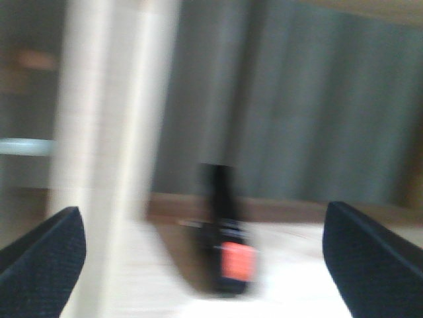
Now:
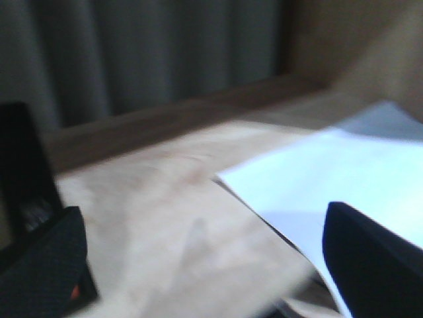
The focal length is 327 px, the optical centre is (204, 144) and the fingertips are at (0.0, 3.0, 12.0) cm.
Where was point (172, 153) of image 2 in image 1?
[294, 232]
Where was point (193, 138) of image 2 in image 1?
[311, 228]
